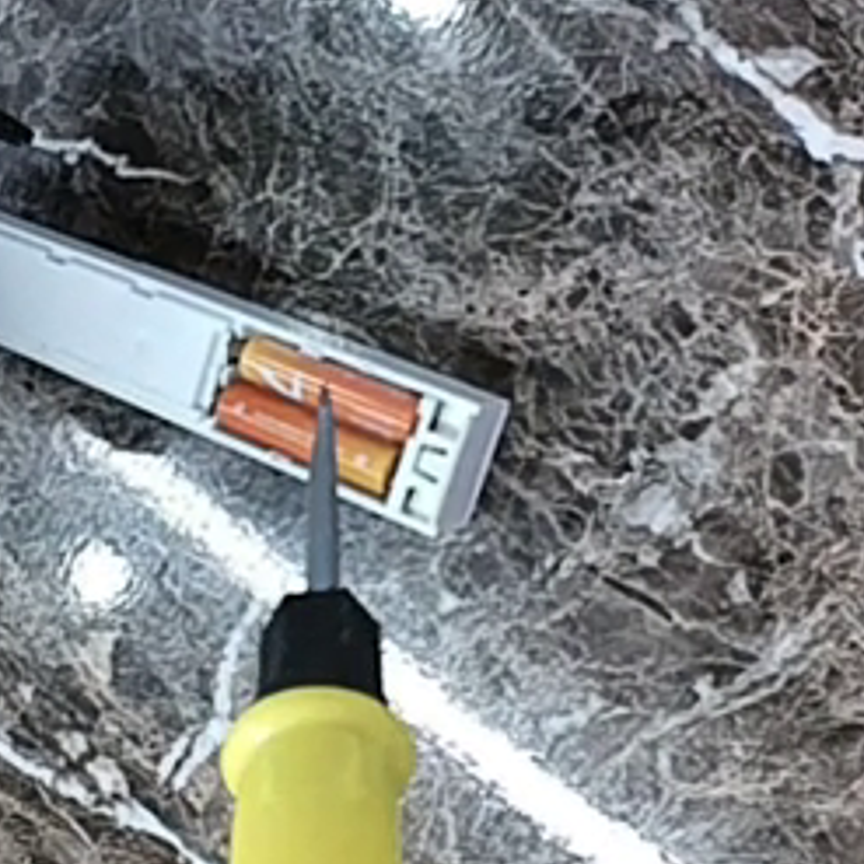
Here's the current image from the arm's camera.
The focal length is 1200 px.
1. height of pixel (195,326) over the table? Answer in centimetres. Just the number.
2.2
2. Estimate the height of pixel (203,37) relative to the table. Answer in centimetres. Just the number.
0.0
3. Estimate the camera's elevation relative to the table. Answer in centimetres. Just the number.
24.8
